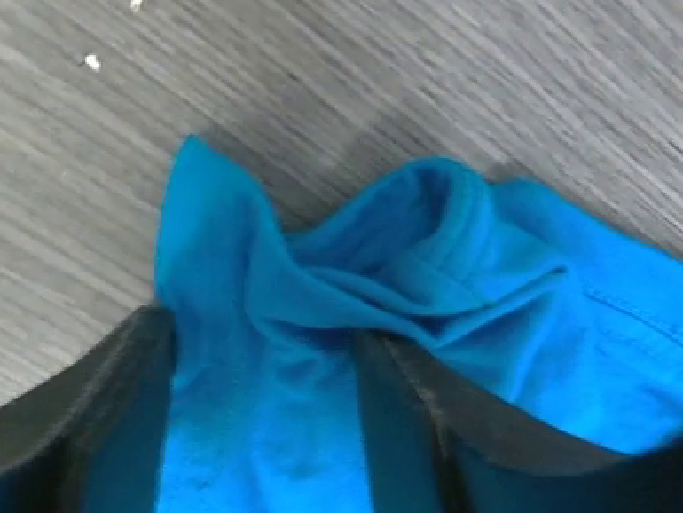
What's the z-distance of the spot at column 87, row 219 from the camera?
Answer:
approx. 139 millimeters
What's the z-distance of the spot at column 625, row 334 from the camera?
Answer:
approx. 159 millimeters
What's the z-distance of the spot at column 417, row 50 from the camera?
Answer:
approx. 139 millimeters
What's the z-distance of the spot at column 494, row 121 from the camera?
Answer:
approx. 146 millimeters
